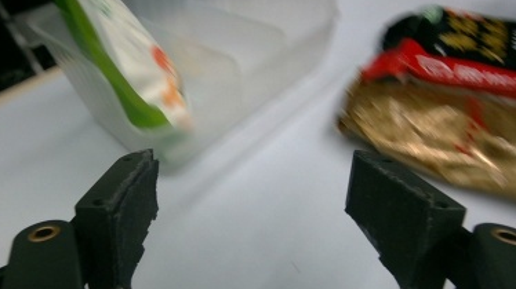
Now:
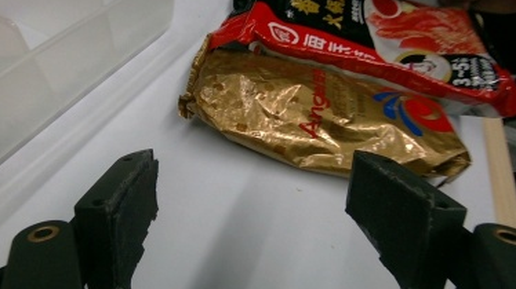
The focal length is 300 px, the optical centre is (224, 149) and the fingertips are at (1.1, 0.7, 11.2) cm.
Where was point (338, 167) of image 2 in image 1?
[497, 186]
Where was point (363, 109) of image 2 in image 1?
out of view
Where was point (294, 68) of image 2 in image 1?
[445, 95]
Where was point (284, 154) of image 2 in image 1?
[436, 169]
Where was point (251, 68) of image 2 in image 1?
[401, 94]
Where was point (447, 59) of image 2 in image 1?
out of view
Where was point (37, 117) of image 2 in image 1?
[229, 123]
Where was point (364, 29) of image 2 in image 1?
out of view
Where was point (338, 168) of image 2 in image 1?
[498, 187]
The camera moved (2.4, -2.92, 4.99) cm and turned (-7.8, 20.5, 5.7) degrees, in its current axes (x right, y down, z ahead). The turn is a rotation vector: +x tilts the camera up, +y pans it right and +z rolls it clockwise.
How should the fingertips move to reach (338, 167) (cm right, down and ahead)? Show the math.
Same point in image 1: (497, 186)
Lens distortion: small
Without the rotation = (497, 186) rotated by (7.8, -20.5, -5.7) degrees = (344, 124)
Parallax in y = 124 - 167 = -43 px
Pixels from centre = 124 - 149 = -25 px
Depth = (focal length * move down - pixels from centre * move ahead) / parallax = (300 * (-2.92) - (-25) * 4.99) / (-43) = (-876 - (-124.75)) / (-43) = -751.25 / (-43) = 17.5 cm
Right of the camera = (x - centre x) * depth / focal length = (338 - 224) * 17.5 / 300 = 6.7 cm
Down from the camera = (y - centre y) * depth / focal length = (167 - 149) * 17.5 / 300 = 1.1 cm
From the fingertips = (right, down, depth) - fingertips = (6.7, 1.1, 17.5) - (1.1, 0.7, 11.2) = (5.6, 0.4, 6.3) cm
Between the fingers? no
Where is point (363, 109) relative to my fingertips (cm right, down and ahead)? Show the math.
Same point in image 1: out of view, so can't triangulate
Depth: about 18.6 cm
Right of the camera = (x - centre x) * depth / focal length = (363 - 224) * 18.6 / 300 = 8.6 cm
Down from the camera = (y - centre y) * depth / focal length = (109 - 149) * 18.6 / 300 = -2.5 cm
From the fingertips = (right, down, depth) - fingertips = (8.6, -2.5, 18.6) - (1.1, 0.7, 11.2) = (7.5, -3.2, 7.4) cm
Between the fingers? no
